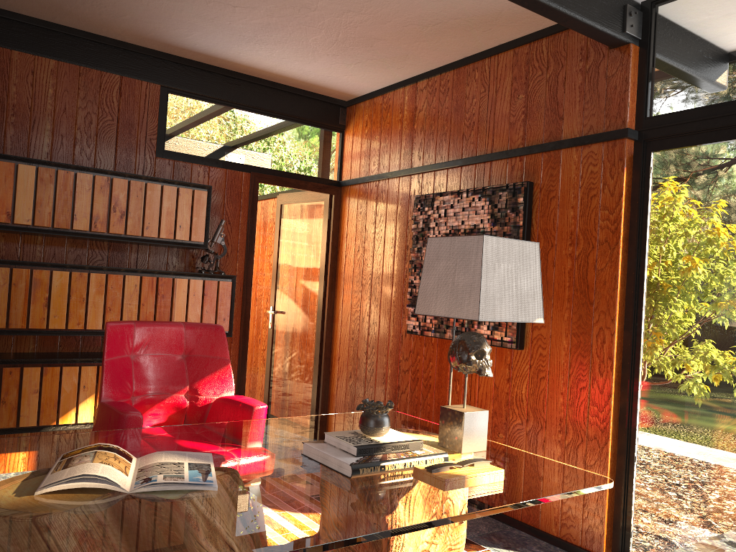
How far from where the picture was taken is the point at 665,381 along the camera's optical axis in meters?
2.76

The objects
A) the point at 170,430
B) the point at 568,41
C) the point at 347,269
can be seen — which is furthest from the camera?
the point at 347,269

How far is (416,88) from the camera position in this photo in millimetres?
4164

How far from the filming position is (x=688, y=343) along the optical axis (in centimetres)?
269

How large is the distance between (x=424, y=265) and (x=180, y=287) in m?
2.04

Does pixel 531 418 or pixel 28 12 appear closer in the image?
pixel 531 418

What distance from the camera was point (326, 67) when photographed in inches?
162

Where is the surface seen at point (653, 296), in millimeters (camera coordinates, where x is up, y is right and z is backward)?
(-91, 1268, -2829)

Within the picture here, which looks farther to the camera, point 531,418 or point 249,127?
point 249,127

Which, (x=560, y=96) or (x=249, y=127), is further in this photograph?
(x=249, y=127)

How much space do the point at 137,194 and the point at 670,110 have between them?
279 centimetres

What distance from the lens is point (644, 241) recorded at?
9.44 feet

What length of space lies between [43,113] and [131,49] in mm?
664

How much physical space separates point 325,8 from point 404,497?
8.24 feet

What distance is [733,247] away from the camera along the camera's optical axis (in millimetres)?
2567

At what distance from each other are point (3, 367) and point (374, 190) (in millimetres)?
2506

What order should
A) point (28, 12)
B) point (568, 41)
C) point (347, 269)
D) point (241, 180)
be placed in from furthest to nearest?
point (347, 269), point (241, 180), point (28, 12), point (568, 41)

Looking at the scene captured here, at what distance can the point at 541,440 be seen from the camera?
3.17 m

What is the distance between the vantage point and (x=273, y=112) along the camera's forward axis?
4.49 meters

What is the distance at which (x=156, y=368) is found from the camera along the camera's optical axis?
2.99 metres

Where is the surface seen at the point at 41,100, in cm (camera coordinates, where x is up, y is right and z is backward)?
(100, -186, -364)

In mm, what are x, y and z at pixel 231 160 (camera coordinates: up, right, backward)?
(785, -931, -4336)

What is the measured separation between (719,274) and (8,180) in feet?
11.1
